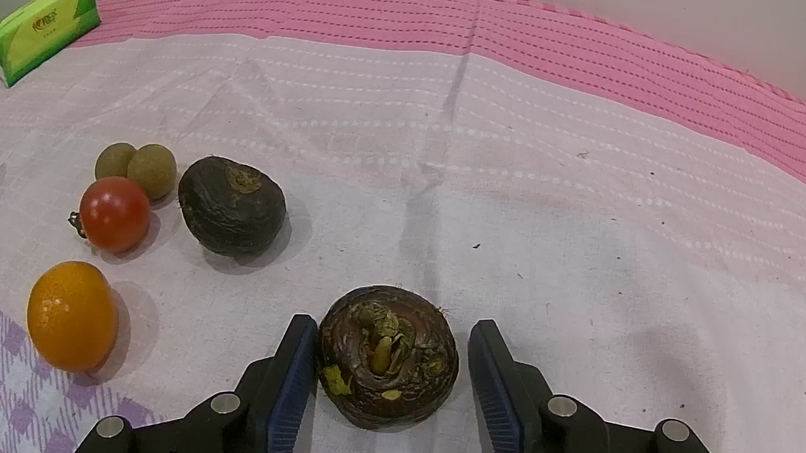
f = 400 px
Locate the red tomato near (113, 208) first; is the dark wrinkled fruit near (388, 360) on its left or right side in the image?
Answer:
right
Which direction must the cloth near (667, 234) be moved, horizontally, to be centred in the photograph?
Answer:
left
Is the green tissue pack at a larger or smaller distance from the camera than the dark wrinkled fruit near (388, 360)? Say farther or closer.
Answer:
farther
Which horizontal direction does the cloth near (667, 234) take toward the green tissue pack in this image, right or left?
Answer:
left
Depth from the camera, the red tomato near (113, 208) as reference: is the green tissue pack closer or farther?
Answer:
farther
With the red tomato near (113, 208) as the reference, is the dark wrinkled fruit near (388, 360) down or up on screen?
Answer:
down
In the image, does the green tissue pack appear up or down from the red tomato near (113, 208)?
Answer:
up
